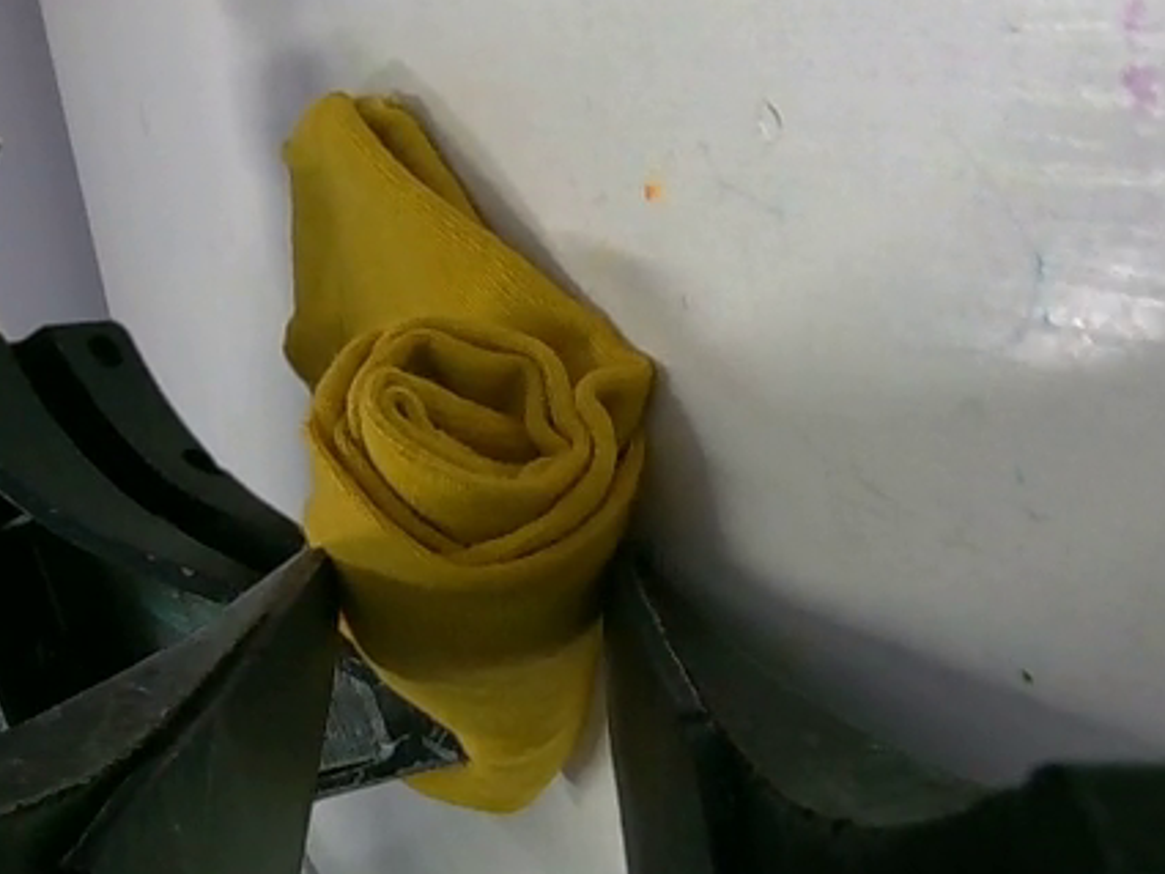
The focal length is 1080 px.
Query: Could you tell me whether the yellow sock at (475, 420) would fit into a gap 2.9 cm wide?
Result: Nope
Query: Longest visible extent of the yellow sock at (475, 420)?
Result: About 9.6 cm
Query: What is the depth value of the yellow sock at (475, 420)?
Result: About 13.3 cm
